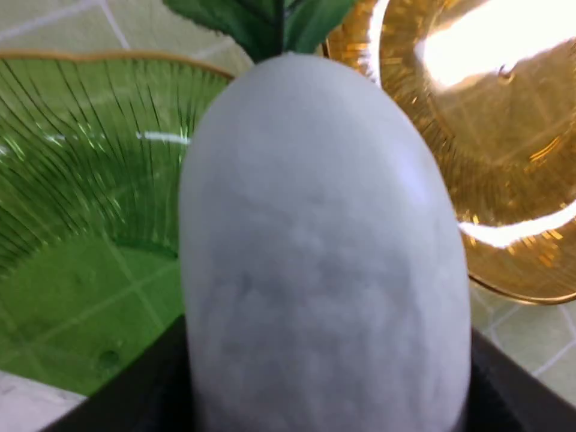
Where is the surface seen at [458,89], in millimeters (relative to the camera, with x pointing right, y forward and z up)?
(93, 296, 69)

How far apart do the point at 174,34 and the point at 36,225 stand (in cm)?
10.5

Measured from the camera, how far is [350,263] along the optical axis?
7.3 centimetres

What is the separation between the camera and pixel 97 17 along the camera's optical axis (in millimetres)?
245

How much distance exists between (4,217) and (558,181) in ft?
0.93

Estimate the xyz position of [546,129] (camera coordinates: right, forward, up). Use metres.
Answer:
(0.150, 0.312, 0.050)

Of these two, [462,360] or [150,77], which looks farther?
[150,77]

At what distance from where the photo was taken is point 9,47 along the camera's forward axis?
233mm

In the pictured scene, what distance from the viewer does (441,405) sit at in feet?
0.26

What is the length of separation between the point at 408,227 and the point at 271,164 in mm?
22

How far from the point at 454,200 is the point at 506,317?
2.83 inches

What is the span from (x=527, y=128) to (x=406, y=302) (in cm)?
27.1

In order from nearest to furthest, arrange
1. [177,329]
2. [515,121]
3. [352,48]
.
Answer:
[177,329] < [352,48] < [515,121]

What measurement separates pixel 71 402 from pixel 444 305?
0.16m

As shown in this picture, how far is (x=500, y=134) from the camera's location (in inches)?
11.89

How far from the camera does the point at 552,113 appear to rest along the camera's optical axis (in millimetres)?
314

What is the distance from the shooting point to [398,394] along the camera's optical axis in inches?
2.88

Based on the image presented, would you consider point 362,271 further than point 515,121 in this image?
No

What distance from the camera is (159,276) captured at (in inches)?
9.47

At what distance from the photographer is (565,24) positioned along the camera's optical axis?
0.32 metres

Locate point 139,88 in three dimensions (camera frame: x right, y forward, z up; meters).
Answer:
(-0.056, 0.208, 0.048)

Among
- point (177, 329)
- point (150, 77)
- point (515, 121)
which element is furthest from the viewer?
point (515, 121)
